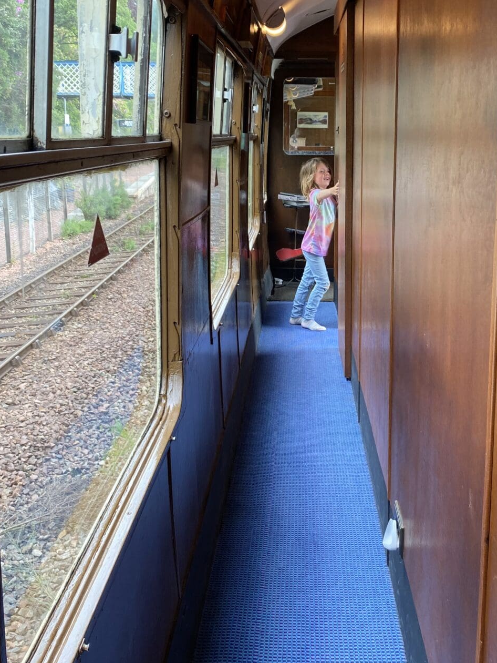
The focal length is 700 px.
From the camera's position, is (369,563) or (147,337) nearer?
(147,337)

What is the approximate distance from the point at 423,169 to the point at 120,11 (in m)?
1.03

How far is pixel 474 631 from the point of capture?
62.6 inches

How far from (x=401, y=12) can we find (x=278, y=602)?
2.54 m

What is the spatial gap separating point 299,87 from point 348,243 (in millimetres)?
4428

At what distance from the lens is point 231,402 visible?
14.9 ft

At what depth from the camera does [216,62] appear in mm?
3773

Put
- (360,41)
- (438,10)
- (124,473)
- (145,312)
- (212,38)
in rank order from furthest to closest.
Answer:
(360,41) → (212,38) → (145,312) → (124,473) → (438,10)

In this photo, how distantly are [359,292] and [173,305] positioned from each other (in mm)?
2255

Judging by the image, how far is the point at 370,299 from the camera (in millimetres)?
3976

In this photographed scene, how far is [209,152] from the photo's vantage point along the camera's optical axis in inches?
135

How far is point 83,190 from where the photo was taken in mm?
1801

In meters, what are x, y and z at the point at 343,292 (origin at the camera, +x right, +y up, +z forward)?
(0.82, 0.34, 5.94)

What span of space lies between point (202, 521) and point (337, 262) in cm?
377

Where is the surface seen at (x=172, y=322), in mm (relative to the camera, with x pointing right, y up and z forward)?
(-302, 38, 2816)

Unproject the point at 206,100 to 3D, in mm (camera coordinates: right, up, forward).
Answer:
(-191, 1046, 3135)

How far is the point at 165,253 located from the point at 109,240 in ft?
2.18

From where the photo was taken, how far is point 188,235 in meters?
3.03

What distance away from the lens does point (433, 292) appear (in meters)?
2.06

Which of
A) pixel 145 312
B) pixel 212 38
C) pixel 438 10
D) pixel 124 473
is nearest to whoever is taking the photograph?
pixel 438 10

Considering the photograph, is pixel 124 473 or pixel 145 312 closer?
pixel 124 473

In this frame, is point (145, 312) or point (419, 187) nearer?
point (419, 187)

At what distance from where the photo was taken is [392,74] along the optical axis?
288 cm
